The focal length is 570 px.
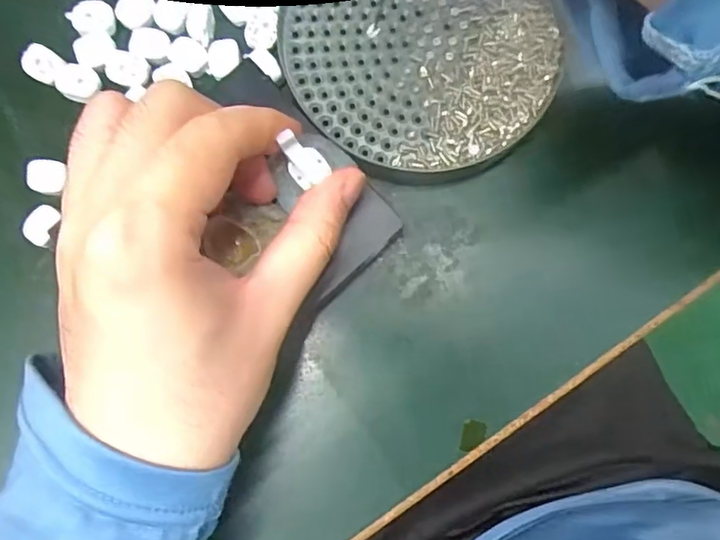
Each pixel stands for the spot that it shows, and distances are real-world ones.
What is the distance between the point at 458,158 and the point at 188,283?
12.5 centimetres

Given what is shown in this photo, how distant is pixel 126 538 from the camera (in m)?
0.161

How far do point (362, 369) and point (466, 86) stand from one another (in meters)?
0.141

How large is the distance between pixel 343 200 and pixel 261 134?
35 millimetres

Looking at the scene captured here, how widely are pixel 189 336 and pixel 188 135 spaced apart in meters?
0.055

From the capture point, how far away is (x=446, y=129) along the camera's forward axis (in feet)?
0.753

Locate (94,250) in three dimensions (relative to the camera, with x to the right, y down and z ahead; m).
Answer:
(-0.065, -0.005, 0.139)

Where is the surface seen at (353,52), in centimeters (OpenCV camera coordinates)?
(-0.3, -9.0, 23.6)

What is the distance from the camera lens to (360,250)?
0.720ft

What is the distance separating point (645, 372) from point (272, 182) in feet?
1.058

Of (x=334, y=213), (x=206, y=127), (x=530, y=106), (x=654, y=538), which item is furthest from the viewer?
(x=654, y=538)

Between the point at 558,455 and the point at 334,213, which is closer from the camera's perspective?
the point at 334,213

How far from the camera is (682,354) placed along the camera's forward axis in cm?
98.5

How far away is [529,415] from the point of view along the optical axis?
0.231 meters

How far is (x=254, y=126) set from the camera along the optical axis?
174mm

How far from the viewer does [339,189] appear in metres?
0.190

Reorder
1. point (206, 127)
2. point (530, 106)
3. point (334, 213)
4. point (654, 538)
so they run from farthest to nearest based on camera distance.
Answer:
point (654, 538) → point (530, 106) → point (334, 213) → point (206, 127)

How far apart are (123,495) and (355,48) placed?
18.6cm

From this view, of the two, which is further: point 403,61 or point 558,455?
point 558,455

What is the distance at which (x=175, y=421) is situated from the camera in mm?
161

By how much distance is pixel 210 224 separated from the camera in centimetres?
20.9

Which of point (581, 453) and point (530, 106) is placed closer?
point (530, 106)

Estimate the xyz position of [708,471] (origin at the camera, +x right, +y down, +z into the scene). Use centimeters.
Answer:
(24.0, 13.9, 38.7)
